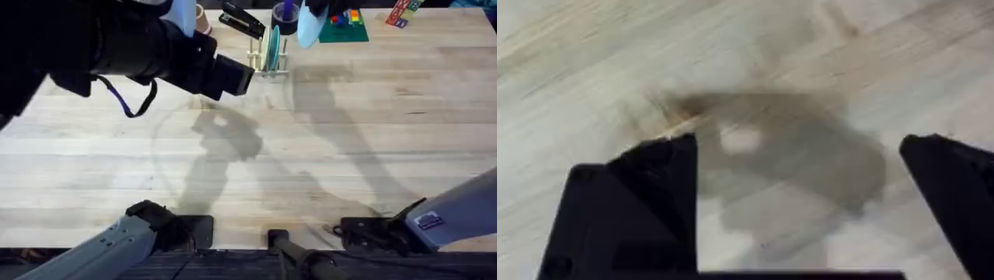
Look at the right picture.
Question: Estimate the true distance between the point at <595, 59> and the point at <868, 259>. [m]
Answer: 0.324

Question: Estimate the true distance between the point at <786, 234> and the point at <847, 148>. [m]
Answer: 0.100

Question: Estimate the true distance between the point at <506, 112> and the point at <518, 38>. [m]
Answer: 0.076

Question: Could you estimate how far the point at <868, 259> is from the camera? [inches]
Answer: 17.5

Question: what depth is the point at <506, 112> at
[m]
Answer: 0.433

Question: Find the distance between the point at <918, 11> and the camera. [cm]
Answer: 44.8

